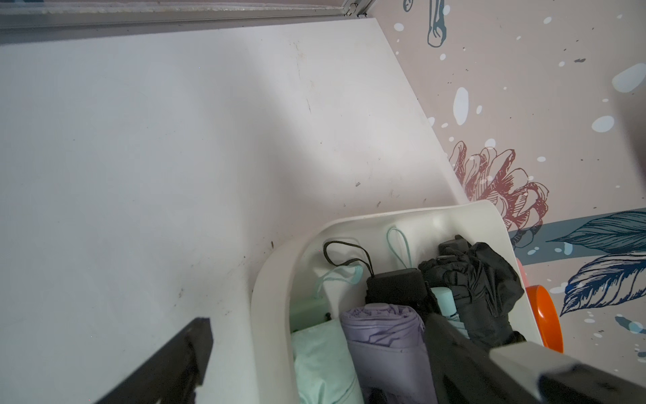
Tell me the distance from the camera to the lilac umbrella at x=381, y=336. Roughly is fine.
7 in
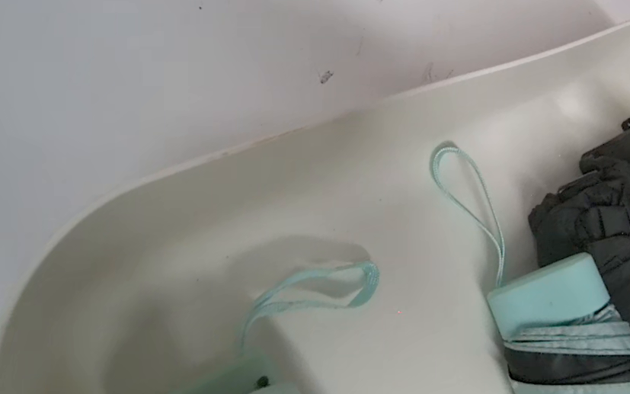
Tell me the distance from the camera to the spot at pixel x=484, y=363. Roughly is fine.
10 in
